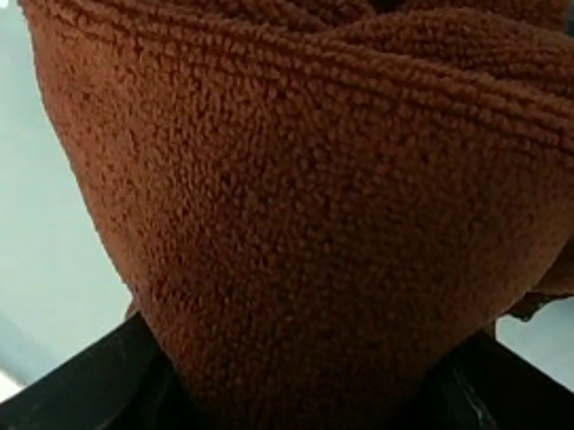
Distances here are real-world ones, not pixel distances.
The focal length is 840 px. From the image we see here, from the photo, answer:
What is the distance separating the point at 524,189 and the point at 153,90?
4.2 centimetres

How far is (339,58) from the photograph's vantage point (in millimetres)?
87

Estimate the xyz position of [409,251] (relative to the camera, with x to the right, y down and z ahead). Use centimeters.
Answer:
(1.4, 0.4, 9.2)

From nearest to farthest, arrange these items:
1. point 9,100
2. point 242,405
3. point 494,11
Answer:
point 242,405 < point 494,11 < point 9,100

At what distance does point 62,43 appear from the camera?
9.5cm

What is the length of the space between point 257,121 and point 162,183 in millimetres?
14

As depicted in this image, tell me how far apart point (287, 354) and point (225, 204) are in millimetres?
19

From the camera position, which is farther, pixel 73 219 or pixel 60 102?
pixel 73 219

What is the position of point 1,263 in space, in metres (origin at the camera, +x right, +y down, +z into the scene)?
(-0.124, 0.021, 0.365)

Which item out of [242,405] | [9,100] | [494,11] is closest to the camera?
[242,405]

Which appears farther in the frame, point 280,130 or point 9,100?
point 9,100

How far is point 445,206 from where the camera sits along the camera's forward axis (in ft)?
0.297

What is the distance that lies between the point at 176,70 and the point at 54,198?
255 millimetres

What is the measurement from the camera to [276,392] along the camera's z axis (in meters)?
0.087

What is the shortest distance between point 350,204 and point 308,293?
0.011 metres

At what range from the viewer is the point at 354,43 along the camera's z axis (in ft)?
0.306

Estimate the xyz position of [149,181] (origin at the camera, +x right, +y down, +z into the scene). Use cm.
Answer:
(-1.5, -0.4, 9.4)

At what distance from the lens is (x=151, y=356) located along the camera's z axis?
97 millimetres

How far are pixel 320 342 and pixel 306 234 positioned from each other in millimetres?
13

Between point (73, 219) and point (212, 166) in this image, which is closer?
point (212, 166)

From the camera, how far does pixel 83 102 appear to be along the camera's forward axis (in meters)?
0.096

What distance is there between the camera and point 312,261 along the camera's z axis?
9.2 cm

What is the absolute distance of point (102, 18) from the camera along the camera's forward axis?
3.58 inches
